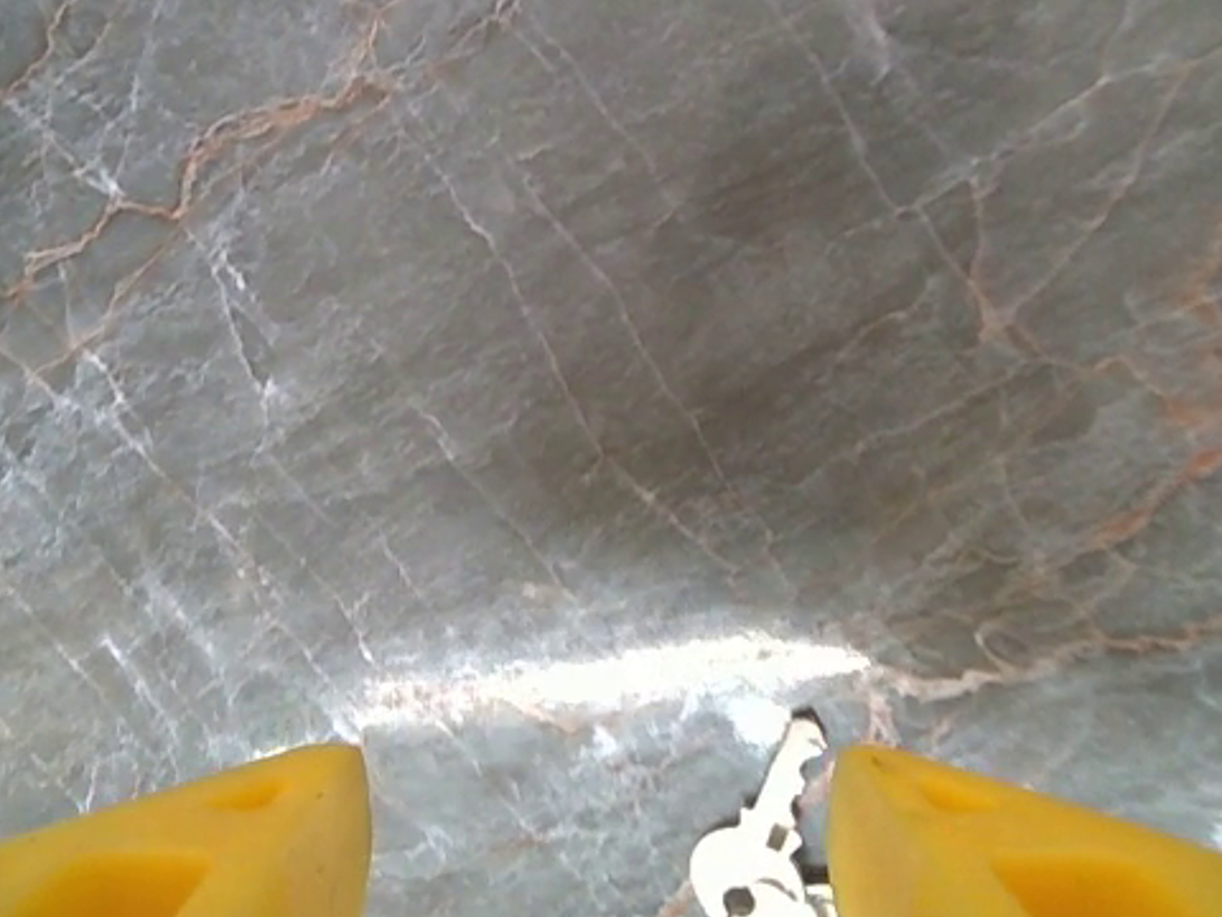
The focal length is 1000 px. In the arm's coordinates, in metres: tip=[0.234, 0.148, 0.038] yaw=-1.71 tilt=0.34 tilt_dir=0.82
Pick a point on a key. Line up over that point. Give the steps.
Key: pixel (752, 854)
Where the gripper would land: (661, 658)
Error right in the picture ≈ 0.012 m
Error up in the picture ≈ -0.025 m
Picture right, in the arm's axes = (cos(yaw), sin(yaw)) = (cos(-1.71), sin(-1.71)) = (-0.139, -0.990)
Picture up, in the arm's axes = (-sin(yaw), cos(yaw)) = (0.990, -0.139)
Move = error right × picture right + error up × picture up = 0.012 × (-0.139, -0.990) + (-0.025) × (0.990, -0.139) = (-0.026, -0.008) m
Goal = tip + move = (0.234, 0.148) + (-0.026, -0.008) = (0.208, 0.140) m
Distance to move = √((-0.026)² + (-0.008)²) = 0.027 m
Lined up before moving (within 0.02 m)? 0.027 ≥ 0.02, so no
